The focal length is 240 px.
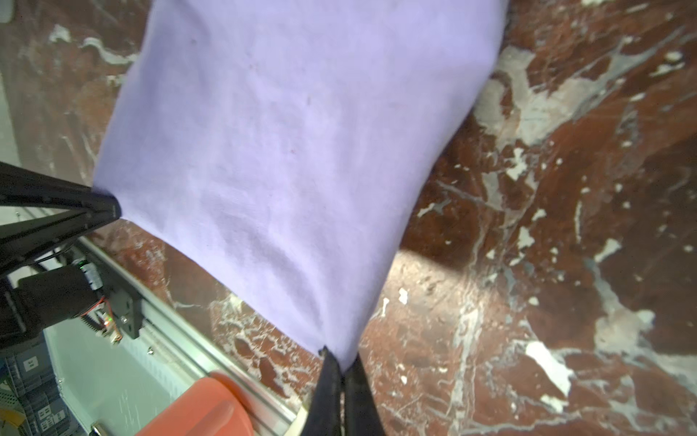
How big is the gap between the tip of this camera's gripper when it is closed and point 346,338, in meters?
0.008

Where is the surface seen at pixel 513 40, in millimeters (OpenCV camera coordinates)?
(71, -69, 101)

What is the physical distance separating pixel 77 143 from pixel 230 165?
0.311 meters

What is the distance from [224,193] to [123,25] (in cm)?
20.2

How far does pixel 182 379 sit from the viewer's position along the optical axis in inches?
11.74

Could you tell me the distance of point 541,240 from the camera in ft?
0.365

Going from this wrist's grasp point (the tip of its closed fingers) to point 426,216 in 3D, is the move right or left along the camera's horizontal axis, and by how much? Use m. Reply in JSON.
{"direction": "right", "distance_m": 0.047}

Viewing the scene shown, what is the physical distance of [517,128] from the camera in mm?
106

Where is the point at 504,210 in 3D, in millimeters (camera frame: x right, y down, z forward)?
(77, -4, 115)

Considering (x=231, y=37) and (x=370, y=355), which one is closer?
(x=231, y=37)

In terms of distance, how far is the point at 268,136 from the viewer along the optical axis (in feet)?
0.413

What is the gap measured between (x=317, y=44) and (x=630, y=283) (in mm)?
163

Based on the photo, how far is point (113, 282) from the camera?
316 millimetres

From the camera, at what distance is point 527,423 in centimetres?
13.1

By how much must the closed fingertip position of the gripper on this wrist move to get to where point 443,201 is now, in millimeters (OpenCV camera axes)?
(54, -59, 32)

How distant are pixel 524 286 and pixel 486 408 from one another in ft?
0.241

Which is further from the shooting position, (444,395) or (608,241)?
(444,395)

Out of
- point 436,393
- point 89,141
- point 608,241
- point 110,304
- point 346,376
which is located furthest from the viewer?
point 110,304

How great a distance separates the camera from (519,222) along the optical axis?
0.113 metres

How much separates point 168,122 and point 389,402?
22.2 cm

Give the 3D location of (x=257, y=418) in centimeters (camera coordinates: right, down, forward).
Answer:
(-8.2, 18.7, 24.7)

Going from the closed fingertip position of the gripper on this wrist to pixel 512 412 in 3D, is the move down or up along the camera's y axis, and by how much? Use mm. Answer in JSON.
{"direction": "down", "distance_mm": 48}

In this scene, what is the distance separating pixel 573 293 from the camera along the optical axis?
0.110m

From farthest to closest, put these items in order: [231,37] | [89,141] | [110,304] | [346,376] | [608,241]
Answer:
[110,304], [89,141], [231,37], [608,241], [346,376]

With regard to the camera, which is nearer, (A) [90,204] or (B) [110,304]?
(A) [90,204]

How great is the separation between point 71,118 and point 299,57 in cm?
35.0

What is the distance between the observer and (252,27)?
0.124 meters
